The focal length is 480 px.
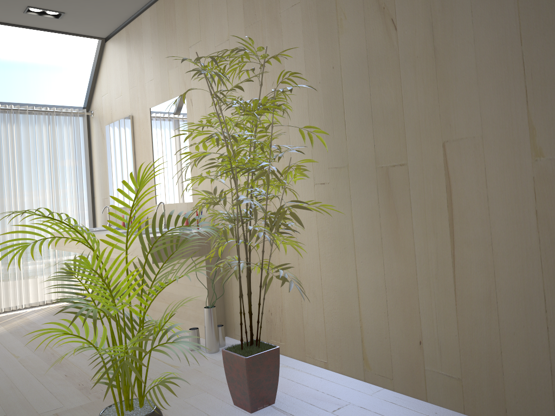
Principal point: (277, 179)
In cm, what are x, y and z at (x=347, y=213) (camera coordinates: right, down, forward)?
(37, 18, 252)

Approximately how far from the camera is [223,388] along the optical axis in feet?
8.22

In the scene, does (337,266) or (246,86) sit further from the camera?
(246,86)

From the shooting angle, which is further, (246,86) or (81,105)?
(81,105)

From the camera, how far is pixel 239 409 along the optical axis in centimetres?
225

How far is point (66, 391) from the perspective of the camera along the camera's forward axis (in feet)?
8.61

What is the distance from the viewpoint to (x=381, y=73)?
232 cm

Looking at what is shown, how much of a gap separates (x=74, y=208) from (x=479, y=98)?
456 centimetres

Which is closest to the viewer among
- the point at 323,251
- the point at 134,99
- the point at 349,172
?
the point at 349,172

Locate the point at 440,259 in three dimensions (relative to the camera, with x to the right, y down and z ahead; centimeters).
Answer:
(72, 35, 211)

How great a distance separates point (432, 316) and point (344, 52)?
1362mm

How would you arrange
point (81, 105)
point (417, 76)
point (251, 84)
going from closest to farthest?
point (417, 76) → point (251, 84) → point (81, 105)

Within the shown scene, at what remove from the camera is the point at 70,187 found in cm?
522

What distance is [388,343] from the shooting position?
2343 mm

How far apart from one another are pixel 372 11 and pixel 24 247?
1880 millimetres

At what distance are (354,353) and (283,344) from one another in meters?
0.59

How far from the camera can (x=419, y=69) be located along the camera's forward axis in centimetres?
216

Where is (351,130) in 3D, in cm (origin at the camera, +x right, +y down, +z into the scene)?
(38, -25, 248)

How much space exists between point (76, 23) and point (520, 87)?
4105 mm

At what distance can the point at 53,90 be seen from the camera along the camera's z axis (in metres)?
14.5

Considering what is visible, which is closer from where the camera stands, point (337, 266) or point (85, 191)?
point (337, 266)

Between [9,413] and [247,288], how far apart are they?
1349 millimetres

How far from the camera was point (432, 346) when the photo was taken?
2.15 meters
